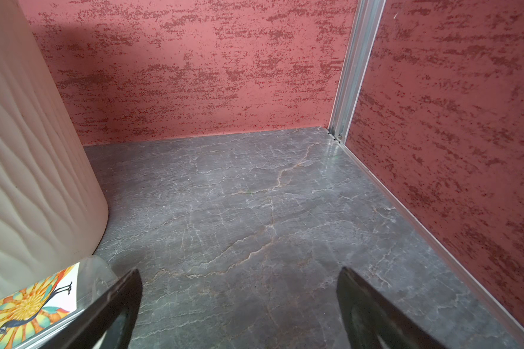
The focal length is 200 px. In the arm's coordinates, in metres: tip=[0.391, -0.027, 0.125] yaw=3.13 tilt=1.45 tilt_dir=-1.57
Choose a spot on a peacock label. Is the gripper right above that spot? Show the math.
Peacock label: pixel (0, 326)
Going straight down, the gripper lands: below the image
Offset right in the image ≈ -0.153 m
Offset up in the image ≈ 0.003 m
Image right, in the arm's axes = (cos(yaw), sin(yaw)) = (cos(3.13), sin(3.13)) = (-1.000, 0.012)
Image up, in the arm's axes = (-sin(yaw), cos(yaw)) = (-0.012, -1.000)
Move = offset right · image right + offset up · image up = -0.153 · (-1.000, 0.012) + 0.003 · (-0.012, -1.000) = (0.153, -0.005) m
New position = tip + move = (0.391, -0.027) + (0.153, -0.005) = (0.544, -0.032) m
Distance to move = √(0.153² + (-0.005)²) = 0.153 m
Lined up (within 0.02 m)? 0.153 ≥ 0.02, so no
